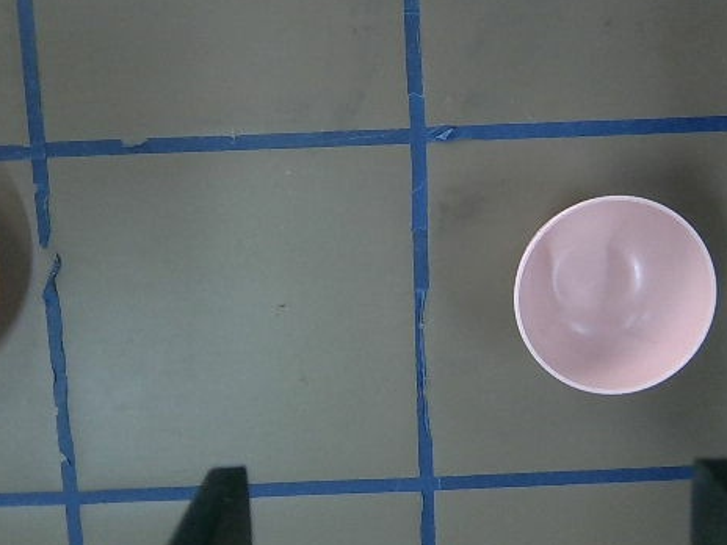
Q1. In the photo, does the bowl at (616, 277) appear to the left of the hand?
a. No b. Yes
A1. a

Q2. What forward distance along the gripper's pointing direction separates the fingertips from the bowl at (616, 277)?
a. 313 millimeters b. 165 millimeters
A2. a

